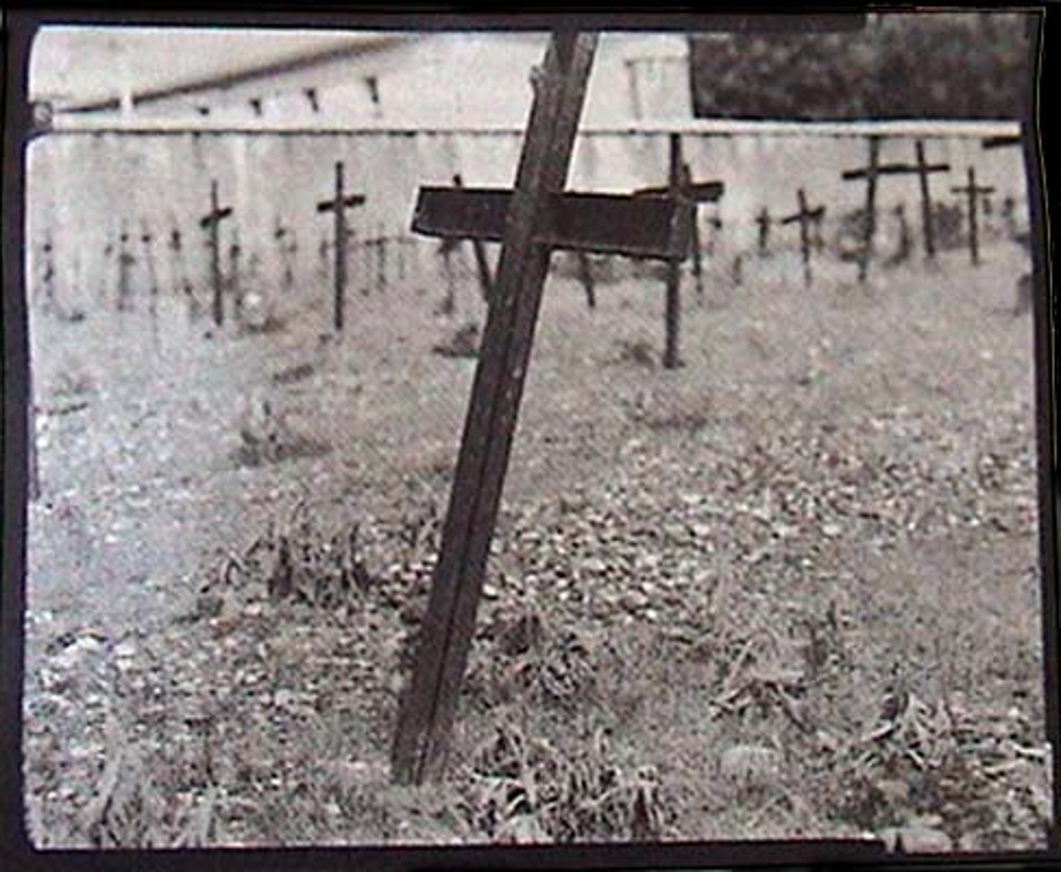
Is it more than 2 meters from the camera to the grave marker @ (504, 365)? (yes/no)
yes
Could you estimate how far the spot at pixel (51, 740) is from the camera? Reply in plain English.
4.15 meters or so.
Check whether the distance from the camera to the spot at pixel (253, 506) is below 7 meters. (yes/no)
yes
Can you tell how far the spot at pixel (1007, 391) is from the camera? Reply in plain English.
Somewhere near 4.30 meters.
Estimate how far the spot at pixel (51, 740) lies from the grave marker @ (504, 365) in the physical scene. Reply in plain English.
Roughly 0.87 meters in a straight line.
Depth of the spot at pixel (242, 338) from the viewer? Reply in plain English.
4.21 meters from the camera.
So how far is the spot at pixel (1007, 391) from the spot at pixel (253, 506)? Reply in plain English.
Roughly 1.16 meters.
